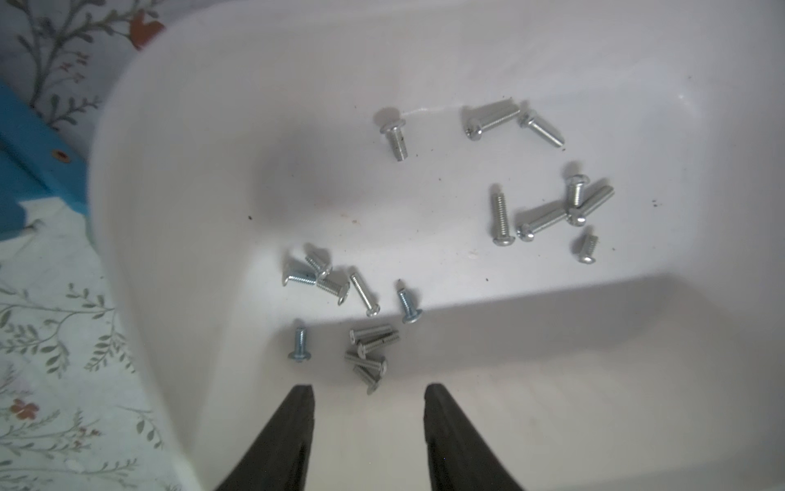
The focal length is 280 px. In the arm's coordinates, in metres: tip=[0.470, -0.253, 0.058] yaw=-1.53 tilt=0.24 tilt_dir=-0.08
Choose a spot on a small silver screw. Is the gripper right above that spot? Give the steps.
Small silver screw: at (503, 239)
Spot straight below the gripper: (371, 324)
Offset right in the image ≈ 0.063 m
Offset up in the image ≈ 0.042 m
Image right, in the arm's axes = (cos(yaw), sin(yaw)) = (cos(-1.53), sin(-1.53)) = (0.041, -0.999)
Image up, in the arm's axes = (-sin(yaw), cos(yaw)) = (0.999, 0.041)
Move = offset right × image right + offset up × image up = 0.063 × (0.041, -0.999) + 0.042 × (0.999, 0.041) = (0.045, -0.061) m
Goal = tip + move = (0.470, -0.253) + (0.045, -0.061) = (0.515, -0.314) m
Distance to move = √(0.045² + (-0.061)²) = 0.076 m
Lined up (within 0.02 m)? 0.076 ≥ 0.02, so no
